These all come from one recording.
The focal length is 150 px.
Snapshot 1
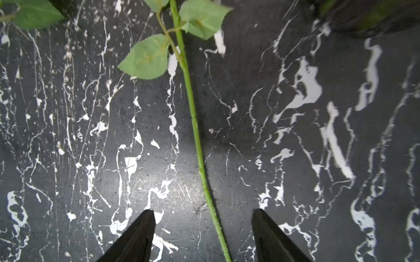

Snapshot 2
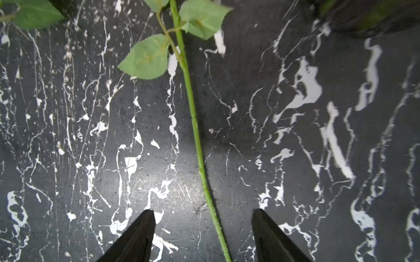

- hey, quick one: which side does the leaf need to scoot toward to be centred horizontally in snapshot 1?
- Right
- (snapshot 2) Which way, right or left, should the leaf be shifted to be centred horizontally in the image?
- Right
